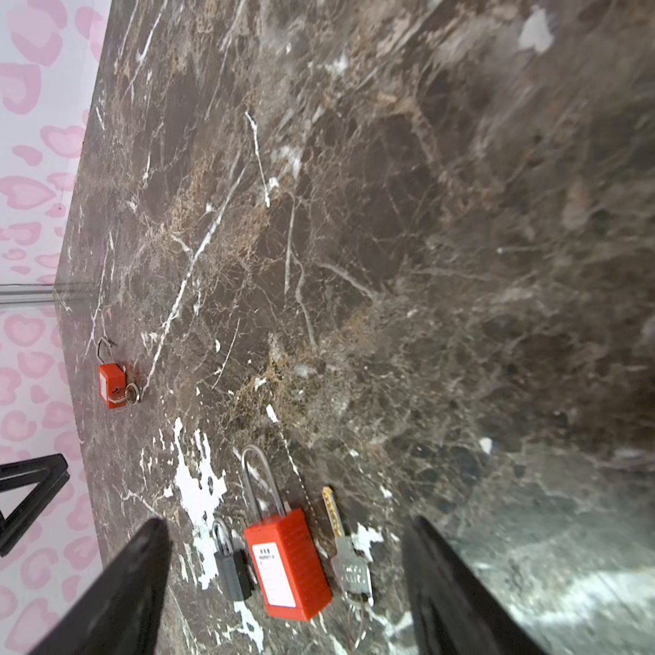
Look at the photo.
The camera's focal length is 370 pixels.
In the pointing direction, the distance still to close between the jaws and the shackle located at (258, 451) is 10.2 cm.
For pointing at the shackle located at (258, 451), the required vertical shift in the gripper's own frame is down.
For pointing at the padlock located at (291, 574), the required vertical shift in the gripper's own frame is down.
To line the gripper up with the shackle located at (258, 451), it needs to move 1.2 cm left.
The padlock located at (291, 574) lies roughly 11.7 cm from the fingertips.
